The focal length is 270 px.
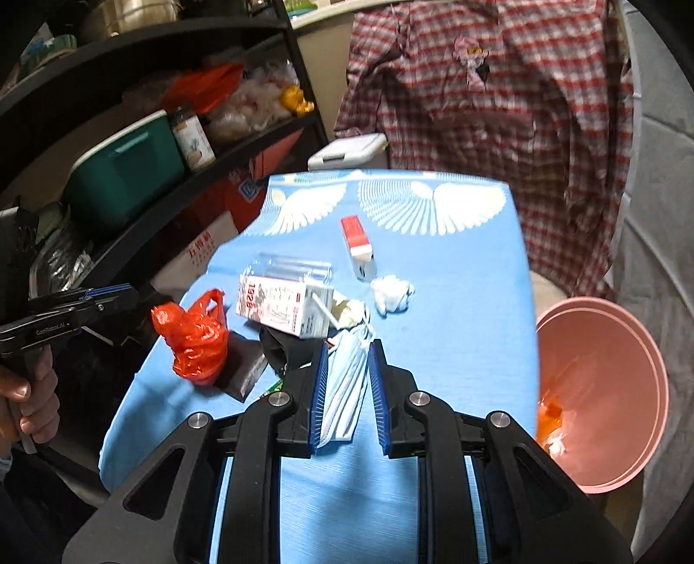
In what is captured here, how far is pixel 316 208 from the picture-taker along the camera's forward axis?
488 mm

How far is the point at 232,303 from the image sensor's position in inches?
13.79

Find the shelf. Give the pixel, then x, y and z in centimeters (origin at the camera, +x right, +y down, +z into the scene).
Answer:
(230, 153), at (-26.4, -29.6, 51.0)

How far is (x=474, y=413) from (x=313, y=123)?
0.937 metres

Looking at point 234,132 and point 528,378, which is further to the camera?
point 234,132

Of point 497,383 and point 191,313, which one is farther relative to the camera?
point 191,313

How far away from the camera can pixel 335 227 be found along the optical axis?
428 millimetres

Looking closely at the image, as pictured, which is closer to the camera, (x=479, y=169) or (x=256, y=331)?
(x=256, y=331)

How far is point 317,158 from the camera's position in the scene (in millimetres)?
700

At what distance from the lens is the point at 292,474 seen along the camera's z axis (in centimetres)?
17.0

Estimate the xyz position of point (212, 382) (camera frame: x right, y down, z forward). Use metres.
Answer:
(-0.141, 0.103, 0.242)

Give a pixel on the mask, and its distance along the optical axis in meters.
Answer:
(344,385), 0.189 meters

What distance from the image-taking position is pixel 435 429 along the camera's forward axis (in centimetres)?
5.9

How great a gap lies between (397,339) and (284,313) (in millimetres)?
108

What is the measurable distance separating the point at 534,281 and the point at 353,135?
724mm

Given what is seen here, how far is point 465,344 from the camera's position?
0.217m

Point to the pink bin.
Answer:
(607, 390)

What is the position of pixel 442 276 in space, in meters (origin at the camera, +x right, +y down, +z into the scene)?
(0.109, -0.010, 0.292)

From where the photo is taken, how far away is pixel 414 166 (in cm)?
79.2

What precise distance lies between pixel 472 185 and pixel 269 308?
1.324ft
